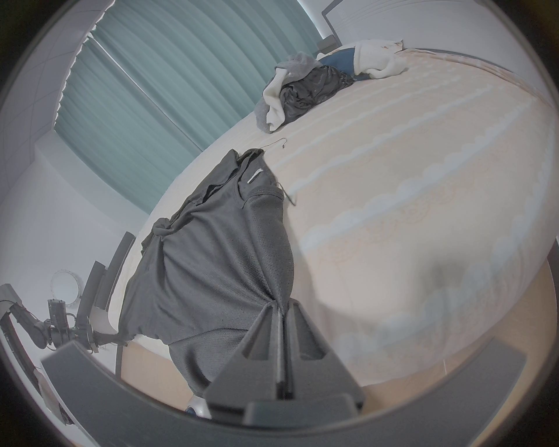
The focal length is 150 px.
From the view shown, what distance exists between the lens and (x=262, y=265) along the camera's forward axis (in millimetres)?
113

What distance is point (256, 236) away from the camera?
5.00 inches

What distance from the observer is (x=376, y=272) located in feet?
0.258

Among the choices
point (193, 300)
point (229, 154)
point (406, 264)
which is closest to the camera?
point (406, 264)

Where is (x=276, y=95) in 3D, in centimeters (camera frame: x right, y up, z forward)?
(-0.5, 29.9, 28.6)

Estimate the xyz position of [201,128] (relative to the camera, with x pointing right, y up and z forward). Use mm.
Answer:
(-847, 1039, 1365)

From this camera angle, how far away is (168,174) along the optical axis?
5.576 feet

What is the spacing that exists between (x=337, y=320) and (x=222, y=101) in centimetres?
179.4

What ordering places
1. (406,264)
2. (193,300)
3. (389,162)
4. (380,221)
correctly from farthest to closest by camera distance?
(193,300) → (389,162) → (380,221) → (406,264)

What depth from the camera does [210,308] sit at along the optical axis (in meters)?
0.128

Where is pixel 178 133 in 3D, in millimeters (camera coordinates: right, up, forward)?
(-1123, 1005, 1340)

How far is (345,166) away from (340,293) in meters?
0.120

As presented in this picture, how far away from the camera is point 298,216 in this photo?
5.46 inches

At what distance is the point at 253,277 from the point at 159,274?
0.721 ft

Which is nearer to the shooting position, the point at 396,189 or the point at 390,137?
the point at 396,189

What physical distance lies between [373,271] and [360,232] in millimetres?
29

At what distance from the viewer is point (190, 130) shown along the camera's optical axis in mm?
1359

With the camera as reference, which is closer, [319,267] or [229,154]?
[319,267]

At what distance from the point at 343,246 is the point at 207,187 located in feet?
0.962

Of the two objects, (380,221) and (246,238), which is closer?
(380,221)

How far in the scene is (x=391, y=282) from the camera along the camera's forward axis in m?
0.071

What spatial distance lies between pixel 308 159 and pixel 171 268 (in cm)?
26.7

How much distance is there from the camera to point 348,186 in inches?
4.94
